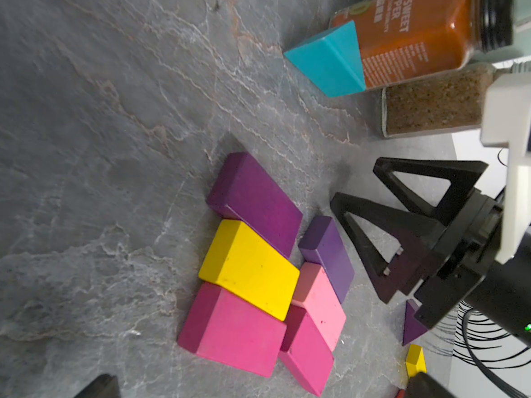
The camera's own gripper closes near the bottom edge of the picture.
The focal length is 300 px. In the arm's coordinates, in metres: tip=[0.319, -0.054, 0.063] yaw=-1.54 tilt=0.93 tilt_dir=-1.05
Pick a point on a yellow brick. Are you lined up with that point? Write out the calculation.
Yellow brick: pixel (243, 264)
Where the gripper would land, going straight down: (160, 331)
Offset right in the image ≈ 0.036 m
Offset up in the image ≈ 0.023 m
Image right, in the arm's axes = (cos(yaw), sin(yaw)) = (cos(-1.54), sin(-1.54)) = (0.031, -1.000)
Image up, in the arm's axes = (-sin(yaw), cos(yaw)) = (1.000, 0.031)
Move = offset right × image right + offset up × image up = 0.036 × (0.031, -1.000) + 0.023 × (1.000, 0.031) = (0.024, -0.035) m
Target = tip + move = (0.319, -0.054) + (0.024, -0.035) = (0.343, -0.089) m
Distance to move = √(0.024² + (-0.035)²) = 0.042 m
Lined up (within 0.02 m)? 0.042 ≥ 0.02, so no
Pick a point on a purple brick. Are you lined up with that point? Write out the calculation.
Purple brick: pixel (246, 197)
Where the gripper would land, going straight down: (160, 331)
Offset right in the image ≈ 0.039 m
Offset up in the image ≈ 0.054 m
Image right, in the arm's axes = (cos(yaw), sin(yaw)) = (cos(-1.54), sin(-1.54)) = (0.031, -1.000)
Image up, in the arm's axes = (-sin(yaw), cos(yaw)) = (1.000, 0.031)
Move = offset right × image right + offset up × image up = 0.039 × (0.031, -1.000) + 0.054 × (1.000, 0.031) = (0.055, -0.037) m
Target = tip + move = (0.319, -0.054) + (0.055, -0.037) = (0.374, -0.091) m
Distance to move = √(0.055² + (-0.037)²) = 0.066 m
Lined up (within 0.02 m)? 0.066 ≥ 0.02, so no
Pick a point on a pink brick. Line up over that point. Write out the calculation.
Pink brick: pixel (231, 332)
Where the gripper would land, going straight down: (160, 331)
Offset right in the image ≈ 0.028 m
Offset up in the image ≈ -0.006 m
Image right, in the arm's axes = (cos(yaw), sin(yaw)) = (cos(-1.54), sin(-1.54)) = (0.031, -1.000)
Image up, in the arm's axes = (-sin(yaw), cos(yaw)) = (1.000, 0.031)
Move = offset right × image right + offset up × image up = 0.028 × (0.031, -1.000) + (-0.006) × (1.000, 0.031) = (-0.005, -0.028) m
Target = tip + move = (0.319, -0.054) + (-0.005, -0.028) = (0.314, -0.082) m
Distance to move = √((-0.005)² + (-0.028)²) = 0.028 m
Lined up already (within 0.02 m)? 0.028 ≥ 0.02, so no
